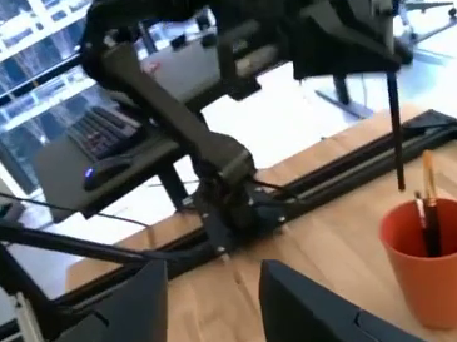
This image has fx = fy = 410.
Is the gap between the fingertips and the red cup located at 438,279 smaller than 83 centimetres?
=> yes
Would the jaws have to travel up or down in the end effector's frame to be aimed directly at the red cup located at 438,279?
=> down
